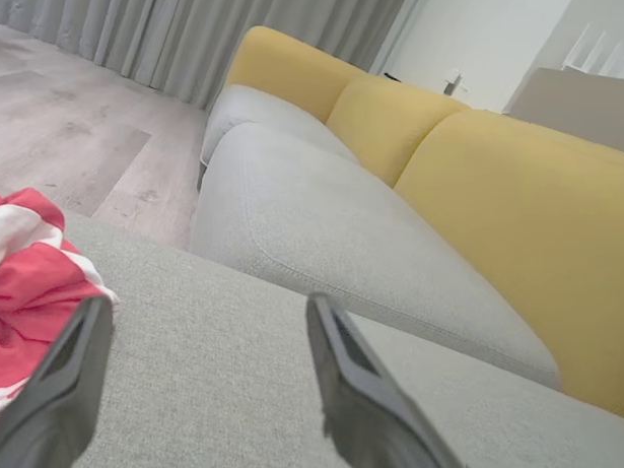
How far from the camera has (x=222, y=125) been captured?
182.7cm

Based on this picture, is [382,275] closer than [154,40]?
Yes

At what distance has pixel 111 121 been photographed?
219.8 centimetres

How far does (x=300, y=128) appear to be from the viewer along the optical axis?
6.362ft

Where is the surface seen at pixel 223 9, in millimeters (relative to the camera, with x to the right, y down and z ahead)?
(-607, -1537, 3445)

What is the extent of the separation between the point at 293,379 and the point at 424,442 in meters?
0.271

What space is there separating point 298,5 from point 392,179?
2.190 meters

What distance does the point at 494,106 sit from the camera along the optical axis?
2.058 metres

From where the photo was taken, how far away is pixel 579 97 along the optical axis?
5.522 ft

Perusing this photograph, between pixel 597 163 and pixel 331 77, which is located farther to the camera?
pixel 331 77

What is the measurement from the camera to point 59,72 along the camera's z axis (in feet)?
8.487

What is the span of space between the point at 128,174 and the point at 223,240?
3.522 ft

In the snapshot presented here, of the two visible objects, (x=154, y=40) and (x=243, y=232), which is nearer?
(x=243, y=232)

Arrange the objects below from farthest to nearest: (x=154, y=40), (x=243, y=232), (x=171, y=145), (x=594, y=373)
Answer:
1. (x=154, y=40)
2. (x=171, y=145)
3. (x=594, y=373)
4. (x=243, y=232)

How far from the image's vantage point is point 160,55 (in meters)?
3.454

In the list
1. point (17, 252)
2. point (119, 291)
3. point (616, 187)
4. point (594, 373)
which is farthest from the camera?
point (616, 187)

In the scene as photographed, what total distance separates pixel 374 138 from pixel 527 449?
178.9cm

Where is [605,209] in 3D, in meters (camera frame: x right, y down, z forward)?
(0.502, -0.039, 0.980)

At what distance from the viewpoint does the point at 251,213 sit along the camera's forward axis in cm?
79.3

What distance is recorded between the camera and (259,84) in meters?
2.821

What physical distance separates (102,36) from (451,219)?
2948 mm

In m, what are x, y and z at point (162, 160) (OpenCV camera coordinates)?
(-0.618, -0.309, 2.023)

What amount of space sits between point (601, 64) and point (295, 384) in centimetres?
202.8
